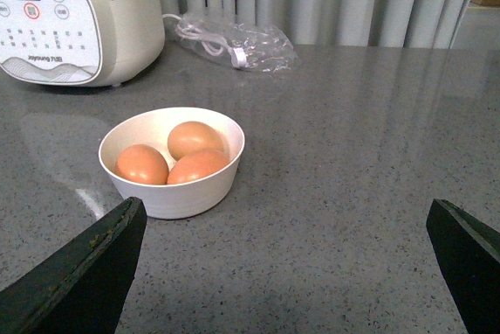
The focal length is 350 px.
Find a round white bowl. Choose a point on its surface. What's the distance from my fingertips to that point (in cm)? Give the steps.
Where the fingertips would meet: pixel (279, 208), depth: about 10.0 cm
Round white bowl: pixel (188, 199), depth: about 25.7 cm
Ahead = object depth - fingertip depth = 25.7 - 10.0 = 15.7 cm
Right of the fingertips: about -5.5 cm
Down from the fingertips: about 2.9 cm
Straight-line distance = sqrt(ahead^2 + right^2 + down^2) = sqrt(15.7^2 + (-5.5)^2 + 2.9^2) = 16.9 cm
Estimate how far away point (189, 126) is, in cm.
31.8
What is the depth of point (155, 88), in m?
0.50
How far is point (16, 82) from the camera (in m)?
0.51
